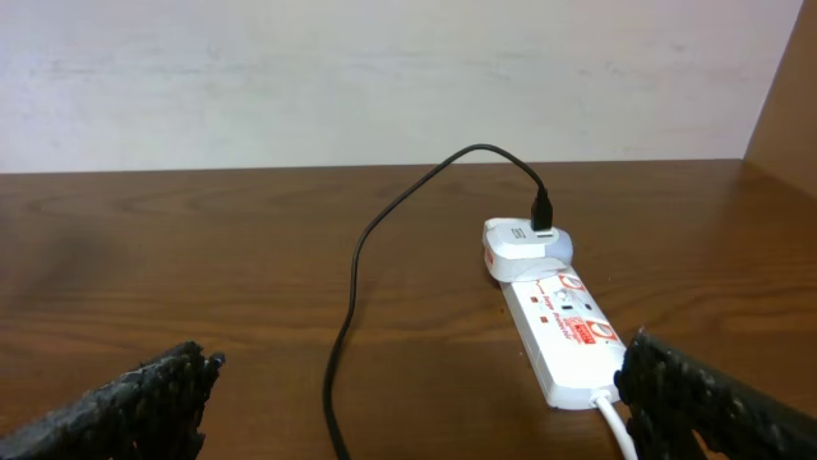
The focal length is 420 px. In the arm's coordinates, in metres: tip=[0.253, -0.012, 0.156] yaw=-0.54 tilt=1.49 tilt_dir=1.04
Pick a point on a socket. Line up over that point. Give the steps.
Socket: pixel (561, 329)
Going straight down, the gripper lands: below the image
Error right in the image ≈ 0.109 m
Error up in the image ≈ 0.162 m
Image right, in the arm's axes = (cos(yaw), sin(yaw)) = (cos(-0.54), sin(-0.54)) = (0.858, -0.514)
Image up, in the arm's axes = (-sin(yaw), cos(yaw)) = (0.514, 0.858)
Move = error right · image right + error up · image up = 0.109 · (0.858, -0.514) + 0.162 · (0.514, 0.858) = (0.177, 0.083) m
New position = tip + move = (0.253, -0.012) + (0.177, 0.083) = (0.430, 0.071) m
Distance to move = √(0.177² + 0.083²) = 0.195 m
Lined up before the move (within 0.02 m)? 0.195 ≥ 0.02, so no
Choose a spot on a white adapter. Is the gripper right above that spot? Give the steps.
White adapter: pixel (526, 245)
Going straight down, the gripper lands: below the image
Error right in the image ≈ 0.095 m
Error up in the image ≈ 0.225 m
Image right, in the arm's axes = (cos(yaw), sin(yaw)) = (cos(-0.54), sin(-0.54)) = (0.858, -0.514)
Image up, in the arm's axes = (-sin(yaw), cos(yaw)) = (0.514, 0.858)
Move = error right · image right + error up · image up = 0.095 · (0.858, -0.514) + 0.225 · (0.514, 0.858) = (0.197, 0.144) m
New position = tip + move = (0.253, -0.012) + (0.197, 0.144) = (0.450, 0.132) m
Distance to move = √(0.197² + 0.144²) = 0.244 m
Lined up (within 0.02 m)? 0.244 ≥ 0.02, so no
